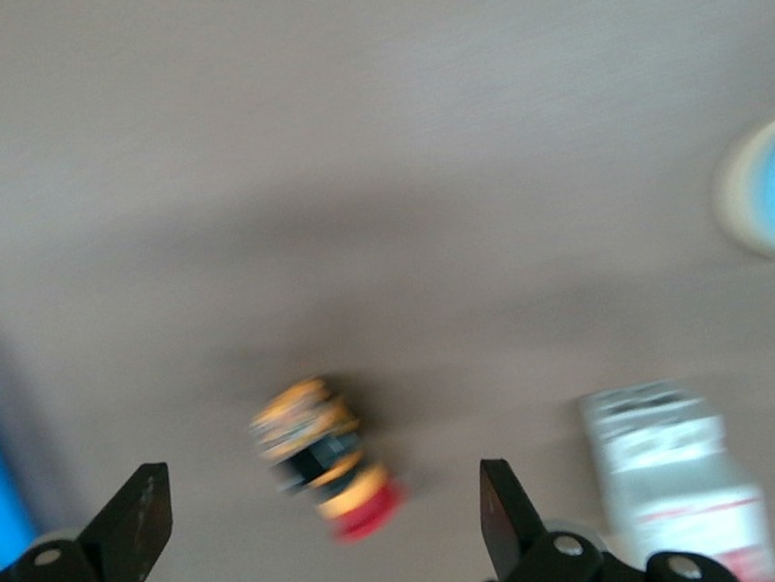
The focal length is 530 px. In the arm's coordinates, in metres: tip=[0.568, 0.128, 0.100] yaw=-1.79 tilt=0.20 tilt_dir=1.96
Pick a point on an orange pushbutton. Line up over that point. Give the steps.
Orange pushbutton: at (325, 454)
Where the gripper would land: (370, 350)
Offset right in the picture ≈ -0.018 m
Offset up in the picture ≈ -0.043 m
Picture right, in the arm's axes = (cos(yaw), sin(yaw)) = (cos(-1.79), sin(-1.79)) = (-0.217, -0.976)
Picture up, in the arm's axes = (-sin(yaw), cos(yaw)) = (0.976, -0.217)
Move = offset right × picture right + offset up × picture up = -0.018 × (-0.217, -0.976) + (-0.043) × (0.976, -0.217) = (-0.038, 0.027) m
Goal = tip + move = (0.568, 0.128) + (-0.038, 0.027) = (0.530, 0.155) m
Length of the move = √((-0.038)² + 0.027²) = 0.047 m
Lined up before moving (within 0.02 m)? 0.047 ≥ 0.02, so no
